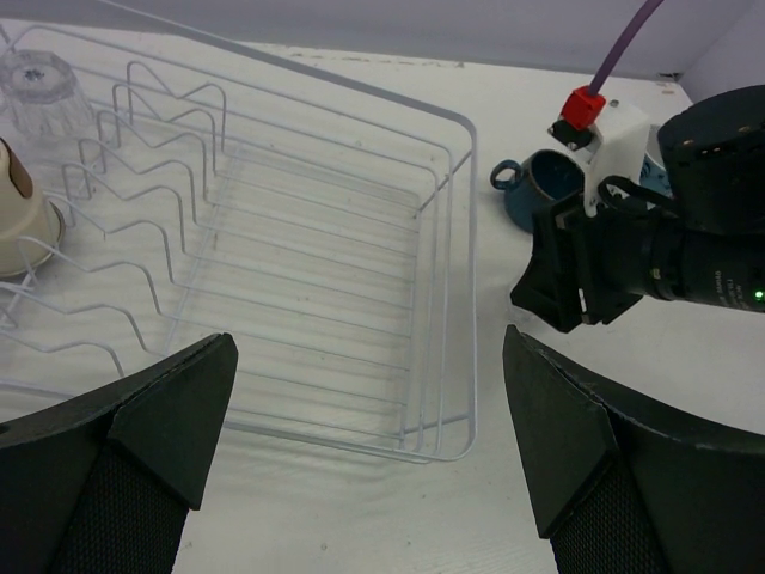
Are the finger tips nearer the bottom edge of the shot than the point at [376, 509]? no
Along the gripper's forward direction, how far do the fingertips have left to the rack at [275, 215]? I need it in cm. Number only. 27.7
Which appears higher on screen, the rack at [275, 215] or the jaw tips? the rack at [275, 215]
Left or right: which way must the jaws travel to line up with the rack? left
